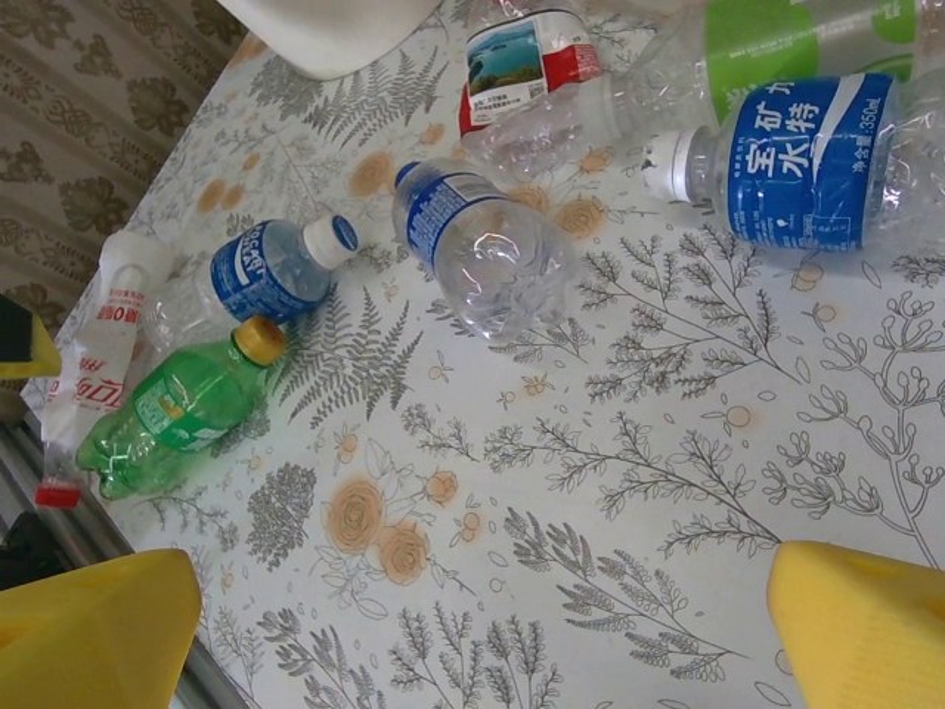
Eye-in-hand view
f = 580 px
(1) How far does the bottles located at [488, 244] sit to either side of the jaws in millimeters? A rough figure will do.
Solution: right 5
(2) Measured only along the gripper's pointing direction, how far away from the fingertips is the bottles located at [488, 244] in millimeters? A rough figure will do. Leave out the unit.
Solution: 181
